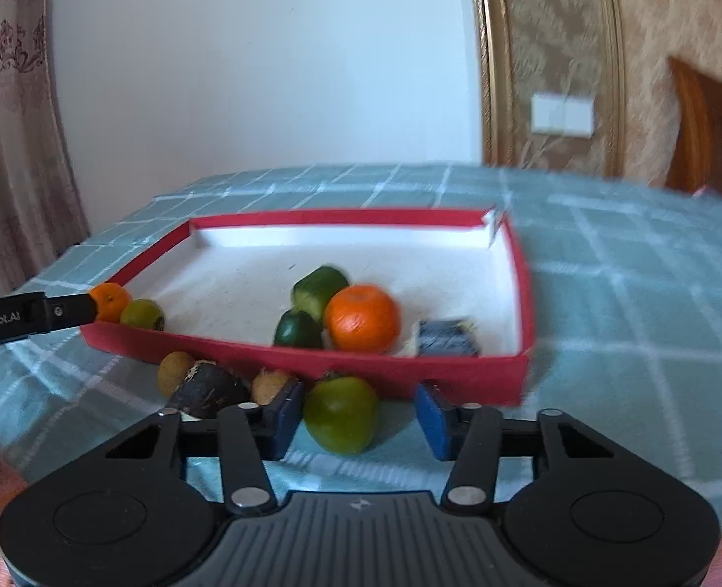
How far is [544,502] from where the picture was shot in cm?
5.0

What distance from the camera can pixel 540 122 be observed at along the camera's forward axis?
2.390 feet

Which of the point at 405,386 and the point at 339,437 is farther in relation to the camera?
the point at 405,386

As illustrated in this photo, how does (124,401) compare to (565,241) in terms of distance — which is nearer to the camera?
(124,401)

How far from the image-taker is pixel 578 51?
0.629 metres

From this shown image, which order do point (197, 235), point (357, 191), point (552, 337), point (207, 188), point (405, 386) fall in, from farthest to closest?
point (207, 188), point (357, 191), point (197, 235), point (552, 337), point (405, 386)

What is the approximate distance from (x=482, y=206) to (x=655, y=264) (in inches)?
8.52

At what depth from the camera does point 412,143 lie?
85.8 cm

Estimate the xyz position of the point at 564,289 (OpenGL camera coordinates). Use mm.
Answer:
(155, 3, -252)

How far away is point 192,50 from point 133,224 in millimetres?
560

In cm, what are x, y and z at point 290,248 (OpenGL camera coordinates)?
(-6.6, 4.2, -34.1)

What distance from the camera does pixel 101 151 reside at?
85.3cm

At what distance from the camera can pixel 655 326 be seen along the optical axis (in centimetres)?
20.1

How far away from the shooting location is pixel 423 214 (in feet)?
1.042

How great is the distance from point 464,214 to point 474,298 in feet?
0.305

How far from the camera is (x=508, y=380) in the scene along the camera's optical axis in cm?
15.8

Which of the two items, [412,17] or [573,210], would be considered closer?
[573,210]

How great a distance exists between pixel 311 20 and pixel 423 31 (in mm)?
269

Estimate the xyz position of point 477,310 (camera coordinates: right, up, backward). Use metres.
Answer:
(0.078, -0.011, -0.238)

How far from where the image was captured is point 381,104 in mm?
813

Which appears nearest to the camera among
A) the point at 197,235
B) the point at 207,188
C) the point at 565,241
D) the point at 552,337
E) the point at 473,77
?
the point at 552,337

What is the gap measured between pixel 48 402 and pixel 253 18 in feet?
3.017

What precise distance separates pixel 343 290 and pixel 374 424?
8.7 cm
